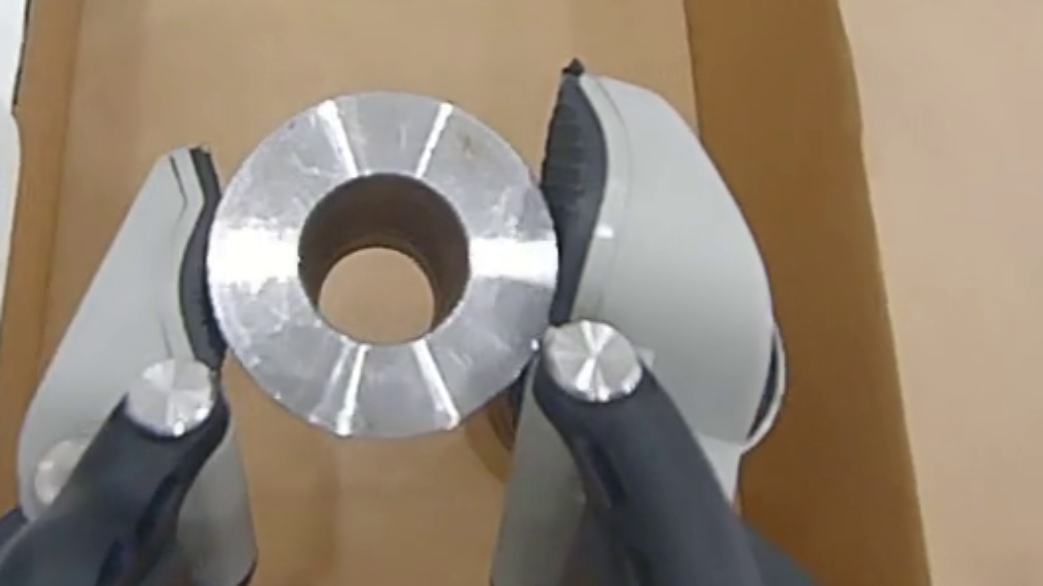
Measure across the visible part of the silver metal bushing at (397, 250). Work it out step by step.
Physical span ≈ 4.0 cm
Edge pixels: (262, 386), (506, 142)
Span in pixels = √((506 - 262)² + (386 - 142)²) = 345 px
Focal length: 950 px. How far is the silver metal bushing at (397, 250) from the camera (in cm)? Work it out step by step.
Depth = focal length × physical span / span in pixels = 950 × 4.0 / 345 = 11.0 cm
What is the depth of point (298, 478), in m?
0.252
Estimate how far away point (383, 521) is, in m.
0.254
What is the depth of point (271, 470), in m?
0.251
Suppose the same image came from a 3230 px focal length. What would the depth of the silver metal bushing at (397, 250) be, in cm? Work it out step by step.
Depth = focal length × physical span / span in pixels = 3230 × 4.0 / 345 = 37.4 cm
